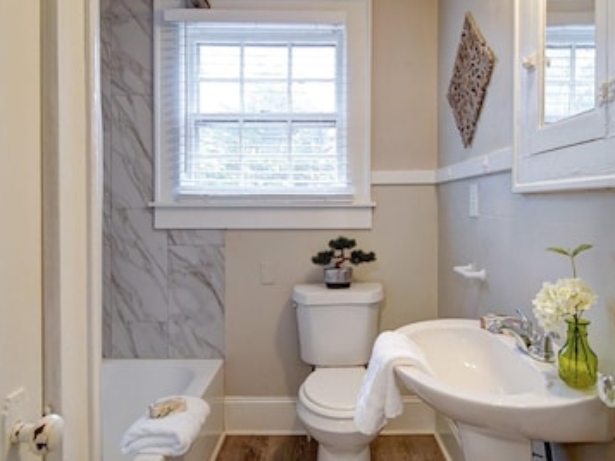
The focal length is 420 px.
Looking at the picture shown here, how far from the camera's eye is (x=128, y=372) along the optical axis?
7.44 ft

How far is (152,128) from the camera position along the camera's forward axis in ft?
7.31

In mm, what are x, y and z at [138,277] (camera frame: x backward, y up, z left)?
(-2295, -242, 889)

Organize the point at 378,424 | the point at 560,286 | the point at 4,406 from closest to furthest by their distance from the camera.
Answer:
the point at 4,406
the point at 560,286
the point at 378,424

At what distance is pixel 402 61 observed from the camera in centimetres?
217

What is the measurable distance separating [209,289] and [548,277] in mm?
1656

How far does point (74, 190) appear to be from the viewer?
2.16ft

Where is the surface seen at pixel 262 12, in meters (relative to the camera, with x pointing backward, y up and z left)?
(-2.12, 1.13, 0.23)

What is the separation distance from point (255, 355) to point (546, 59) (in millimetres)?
1880

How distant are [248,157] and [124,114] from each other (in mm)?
694

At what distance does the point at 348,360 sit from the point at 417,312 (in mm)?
475

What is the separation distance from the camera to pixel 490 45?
1.49 metres

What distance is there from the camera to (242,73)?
2.19 m

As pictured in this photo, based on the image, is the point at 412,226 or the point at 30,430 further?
the point at 412,226

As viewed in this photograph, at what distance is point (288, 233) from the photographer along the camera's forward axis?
224 cm

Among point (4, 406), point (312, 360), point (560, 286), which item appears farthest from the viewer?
point (312, 360)

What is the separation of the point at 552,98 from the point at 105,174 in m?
2.04

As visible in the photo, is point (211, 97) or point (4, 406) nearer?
point (4, 406)

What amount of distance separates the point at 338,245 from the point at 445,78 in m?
0.99

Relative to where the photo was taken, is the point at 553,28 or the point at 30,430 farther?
the point at 553,28

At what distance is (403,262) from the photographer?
223cm

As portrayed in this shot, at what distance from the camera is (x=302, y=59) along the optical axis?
7.15ft

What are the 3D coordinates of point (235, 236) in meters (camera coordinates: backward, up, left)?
(-2.26, -0.02, 0.38)
